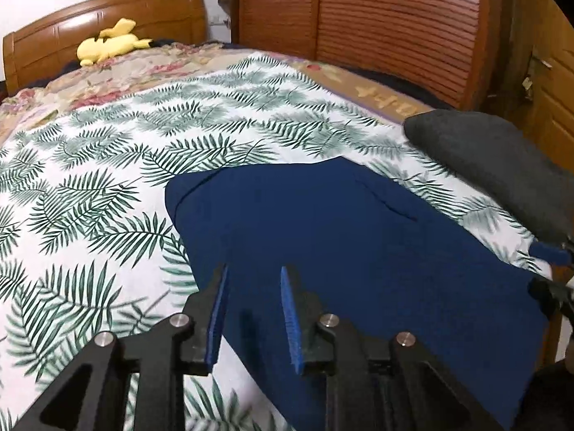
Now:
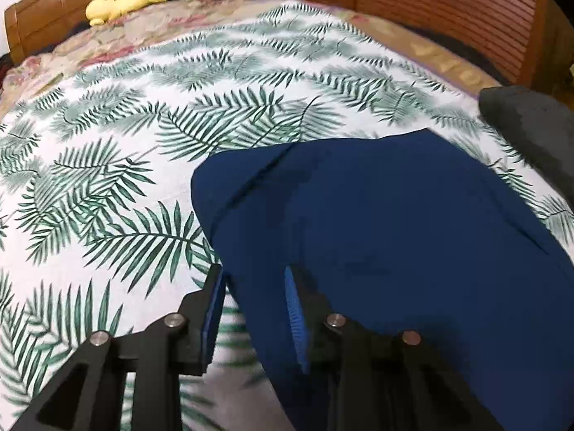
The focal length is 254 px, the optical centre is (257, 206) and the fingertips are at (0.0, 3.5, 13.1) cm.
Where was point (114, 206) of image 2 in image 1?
[111, 215]
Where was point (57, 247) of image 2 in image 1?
[66, 242]
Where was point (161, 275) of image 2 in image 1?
[143, 254]
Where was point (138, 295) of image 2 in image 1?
[127, 267]
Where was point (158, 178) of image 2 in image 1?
[142, 197]
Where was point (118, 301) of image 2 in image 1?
[112, 272]
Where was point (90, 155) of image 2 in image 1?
[90, 181]
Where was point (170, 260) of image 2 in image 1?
[149, 246]
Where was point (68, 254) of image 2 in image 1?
[75, 246]
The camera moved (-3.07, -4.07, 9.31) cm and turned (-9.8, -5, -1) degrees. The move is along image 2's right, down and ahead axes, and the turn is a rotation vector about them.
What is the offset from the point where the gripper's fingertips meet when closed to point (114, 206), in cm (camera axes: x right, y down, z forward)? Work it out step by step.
Same point in image 1: (111, 215)
Lens distortion: significant, but it mostly cancels in the depth
Corrected for the turn = (111, 215) rotated by (9.8, 5, 1) degrees = (138, 170)
Shift in y = 170 - 206 = -36 px
Pixels from centre = 170 - 206 = -36 px
Depth = (focal length × move down - pixels from centre × move ahead) / shift = (254 × (-4.07) - (-36) × 9.31) / (-36) = (-1033.78 - (-335.16)) / (-36) = -698.62 / (-36) = 19.4 cm
Right of the camera ≈ -12.3 cm
Down from the camera ≈ 0.0 cm
From the fingertips = (right, down, depth) - fingertips = (-12.3, 0.0, 19.4) - (0.0, 3.5, 13.1) = (-12.3, -3.5, 6.3) cm
Is that point where the fingertips would close? no
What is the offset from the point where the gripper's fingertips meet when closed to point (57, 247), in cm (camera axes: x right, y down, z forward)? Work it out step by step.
Same point in image 1: (66, 242)
Lens distortion: significant, but it mostly cancels in the depth
Corrected for the turn = (66, 242) rotated by (9.8, 5, 1) degrees = (100, 195)
Shift in y = 195 - 247 = -52 px
Pixels from centre = 195 - 206 = -11 px
Depth = (focal length × move down - pixels from centre × move ahead) / shift = (254 × (-4.07) - (-11) × 9.31) / (-52) = (-1033.78 - (-102.41)) / (-52) = -931.37 / (-52) = 17.9 cm
Right of the camera ≈ -18.6 cm
Down from the camera ≈ 3.8 cm
From the fingertips = (right, down, depth) - fingertips = (-18.6, 3.8, 17.9) - (0.0, 3.5, 13.1) = (-18.6, 0.3, 4.8) cm
Is that point where the fingertips would close? no
